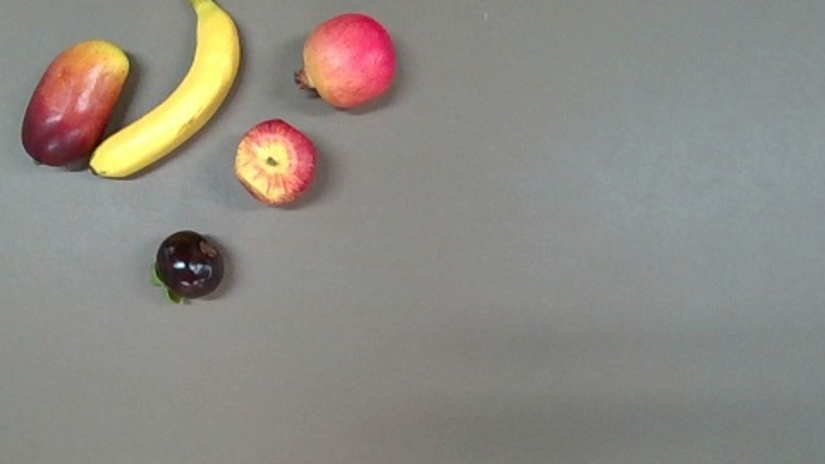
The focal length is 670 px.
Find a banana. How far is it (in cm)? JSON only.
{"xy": [146, 140], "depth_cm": 58.1}
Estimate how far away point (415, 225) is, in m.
0.62
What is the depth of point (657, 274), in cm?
62.5
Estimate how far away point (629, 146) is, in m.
0.61
